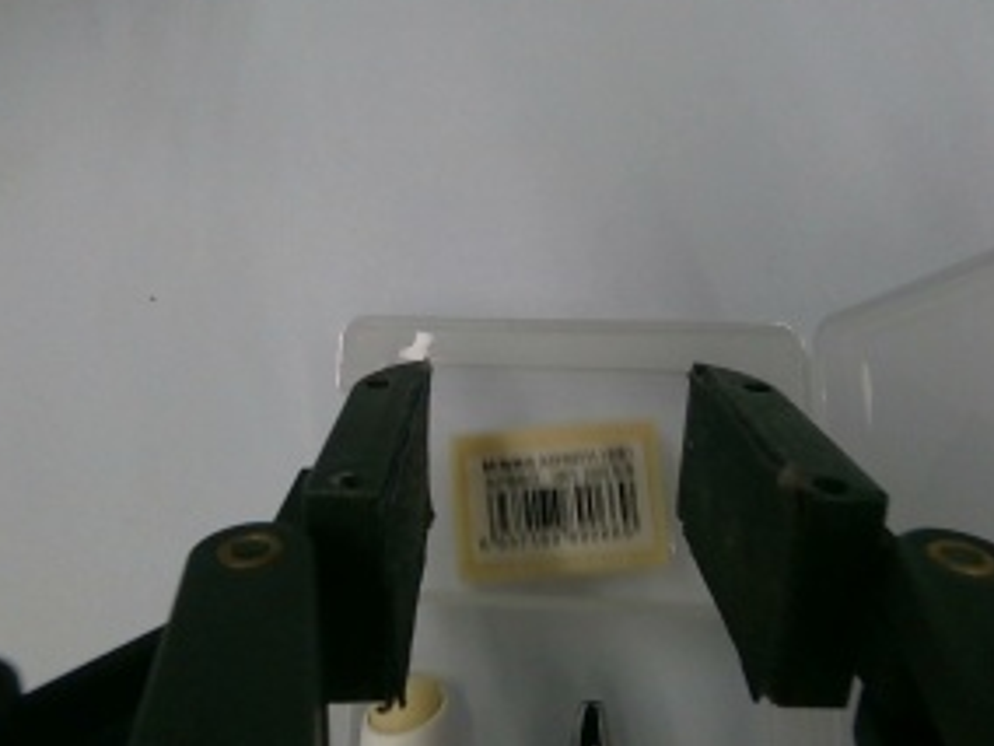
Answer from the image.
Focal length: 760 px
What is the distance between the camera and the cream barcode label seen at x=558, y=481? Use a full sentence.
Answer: The cream barcode label seen at x=558, y=481 has a depth from the camera of 11.7 cm.
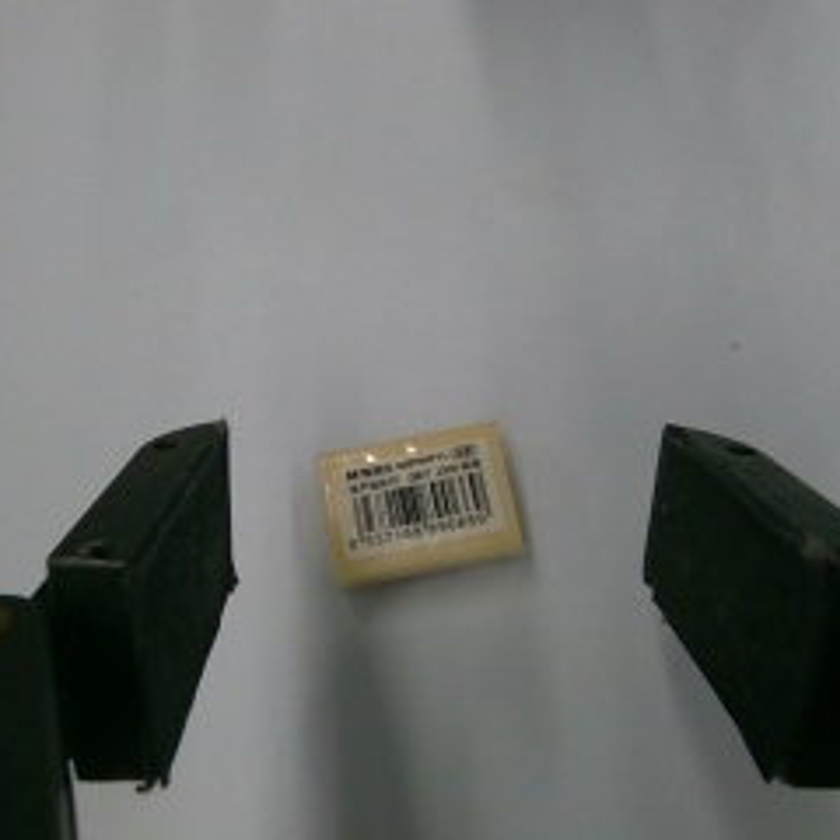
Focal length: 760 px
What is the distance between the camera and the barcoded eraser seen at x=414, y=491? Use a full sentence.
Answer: The barcoded eraser seen at x=414, y=491 has a depth from the camera of 13.0 cm.
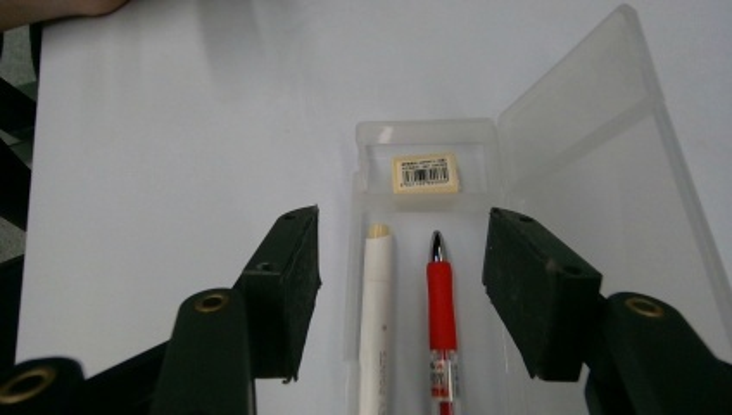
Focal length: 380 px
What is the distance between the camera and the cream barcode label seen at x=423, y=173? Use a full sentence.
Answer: The cream barcode label seen at x=423, y=173 has a depth from the camera of 18.7 cm.
